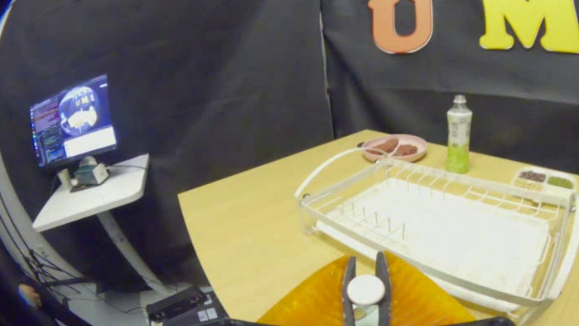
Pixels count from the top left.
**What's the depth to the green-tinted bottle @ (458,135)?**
I'd estimate 20.8 inches.

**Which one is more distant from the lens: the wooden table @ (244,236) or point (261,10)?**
The farther one is point (261,10).

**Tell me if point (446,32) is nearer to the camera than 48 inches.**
Yep.

